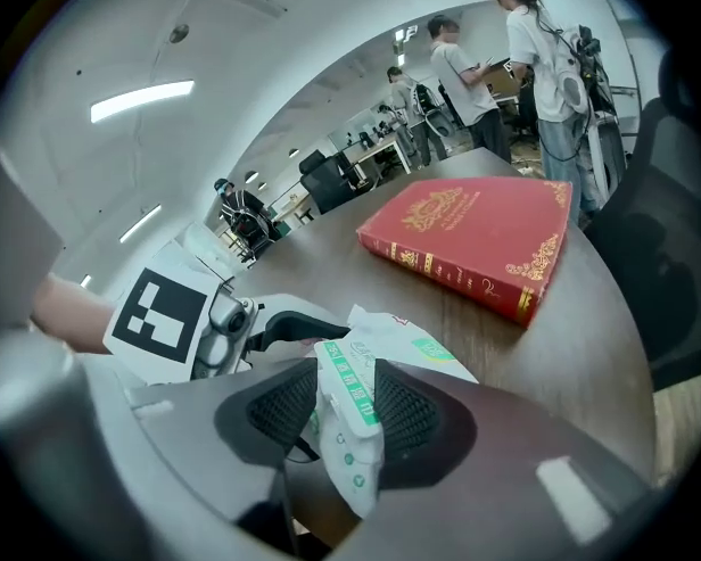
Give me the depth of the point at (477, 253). I'd estimate 137 mm.
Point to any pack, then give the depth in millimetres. (352, 419), 99 mm
